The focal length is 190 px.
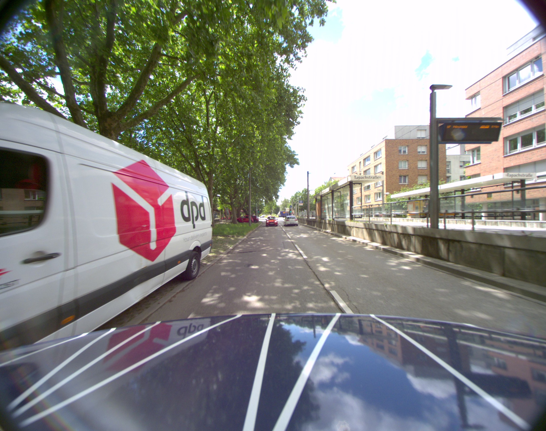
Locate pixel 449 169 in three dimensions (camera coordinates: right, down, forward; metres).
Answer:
(33.59, -9.17, 36.65)

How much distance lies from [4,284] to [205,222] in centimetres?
424

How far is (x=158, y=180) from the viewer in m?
3.48

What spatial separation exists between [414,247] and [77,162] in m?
8.07

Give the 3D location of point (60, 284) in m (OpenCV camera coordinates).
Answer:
(-1.94, 0.61, 1.74)

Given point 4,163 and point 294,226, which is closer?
point 4,163

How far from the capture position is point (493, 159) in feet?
59.4

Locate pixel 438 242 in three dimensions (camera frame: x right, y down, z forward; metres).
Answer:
(4.58, 0.69, 5.35)

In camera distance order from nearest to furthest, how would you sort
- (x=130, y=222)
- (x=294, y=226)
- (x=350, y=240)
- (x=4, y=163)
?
(x=4, y=163) → (x=130, y=222) → (x=350, y=240) → (x=294, y=226)

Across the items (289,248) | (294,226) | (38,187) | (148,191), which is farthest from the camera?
(294,226)

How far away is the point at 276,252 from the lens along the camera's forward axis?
874cm

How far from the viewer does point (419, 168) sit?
35.5 metres

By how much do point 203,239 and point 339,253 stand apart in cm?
540

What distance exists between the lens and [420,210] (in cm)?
1927

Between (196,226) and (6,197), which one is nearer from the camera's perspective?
(6,197)

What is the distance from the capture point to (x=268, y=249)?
9.28 m

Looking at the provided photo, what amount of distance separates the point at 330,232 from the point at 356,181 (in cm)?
504

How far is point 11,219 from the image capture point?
1696mm

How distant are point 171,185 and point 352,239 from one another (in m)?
9.88

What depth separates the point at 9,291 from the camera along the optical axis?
55.6 inches

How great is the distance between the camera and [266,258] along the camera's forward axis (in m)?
7.71

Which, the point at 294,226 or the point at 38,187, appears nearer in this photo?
the point at 38,187

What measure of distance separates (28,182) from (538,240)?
8304 millimetres
